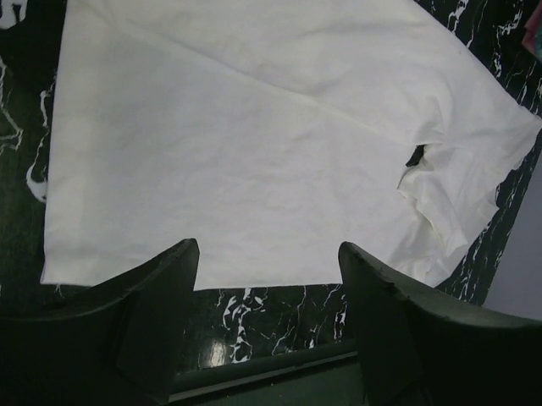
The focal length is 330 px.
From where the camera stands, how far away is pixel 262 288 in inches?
14.17

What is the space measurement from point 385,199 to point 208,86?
26.5cm

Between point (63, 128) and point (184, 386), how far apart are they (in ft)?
0.90

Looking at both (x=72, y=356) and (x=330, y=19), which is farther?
(x=330, y=19)

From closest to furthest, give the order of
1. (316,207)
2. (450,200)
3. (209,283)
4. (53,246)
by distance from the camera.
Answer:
1. (53,246)
2. (209,283)
3. (316,207)
4. (450,200)

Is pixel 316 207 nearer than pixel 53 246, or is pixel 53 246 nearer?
pixel 53 246

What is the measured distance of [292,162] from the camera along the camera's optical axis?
0.33m

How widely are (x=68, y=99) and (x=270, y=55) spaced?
162 mm

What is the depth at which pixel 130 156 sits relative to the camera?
0.25 metres

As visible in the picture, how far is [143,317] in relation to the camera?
90mm

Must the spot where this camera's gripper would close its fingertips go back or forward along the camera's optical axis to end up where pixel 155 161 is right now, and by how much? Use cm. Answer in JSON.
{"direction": "forward", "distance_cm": 11.1}

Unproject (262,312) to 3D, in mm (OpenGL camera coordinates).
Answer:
(-11, -119, -369)

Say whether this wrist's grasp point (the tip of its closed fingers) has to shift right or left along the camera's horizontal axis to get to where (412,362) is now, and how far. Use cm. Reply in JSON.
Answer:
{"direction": "right", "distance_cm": 3.4}

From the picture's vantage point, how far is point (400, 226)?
1.492 ft

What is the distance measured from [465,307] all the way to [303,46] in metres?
0.28

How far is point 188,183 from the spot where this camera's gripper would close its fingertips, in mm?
153

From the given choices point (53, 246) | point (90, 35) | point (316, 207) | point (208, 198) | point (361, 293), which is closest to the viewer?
point (361, 293)

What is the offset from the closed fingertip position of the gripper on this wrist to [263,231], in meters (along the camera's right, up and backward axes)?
(-0.007, -0.006, -0.187)

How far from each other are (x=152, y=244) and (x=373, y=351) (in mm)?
220

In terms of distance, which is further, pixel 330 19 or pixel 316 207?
pixel 316 207

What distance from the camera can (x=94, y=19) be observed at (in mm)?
214

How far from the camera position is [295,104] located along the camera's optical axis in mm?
314

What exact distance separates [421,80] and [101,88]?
1.150ft

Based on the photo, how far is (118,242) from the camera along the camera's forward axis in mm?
263

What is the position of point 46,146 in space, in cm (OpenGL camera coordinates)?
(-15.3, 4.0, -22.1)

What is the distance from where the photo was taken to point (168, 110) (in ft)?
0.84

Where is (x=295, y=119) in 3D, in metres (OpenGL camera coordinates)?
(0.023, 0.083, -0.318)
